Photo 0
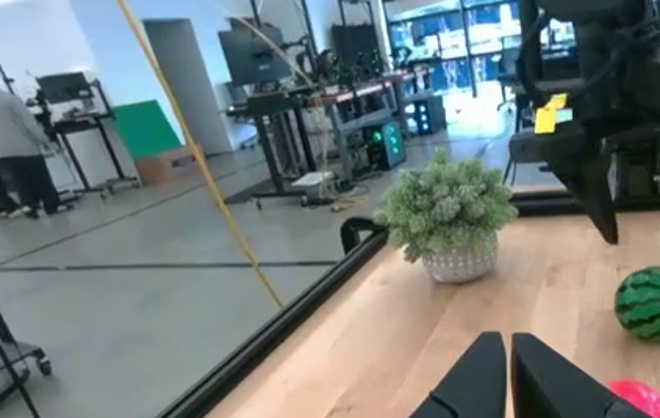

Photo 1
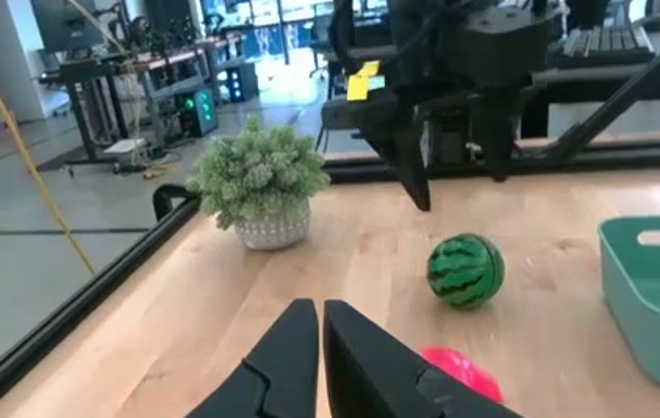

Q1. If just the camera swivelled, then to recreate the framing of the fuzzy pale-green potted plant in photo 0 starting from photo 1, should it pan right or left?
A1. left

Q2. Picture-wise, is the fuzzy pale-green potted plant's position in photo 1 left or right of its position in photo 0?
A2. left

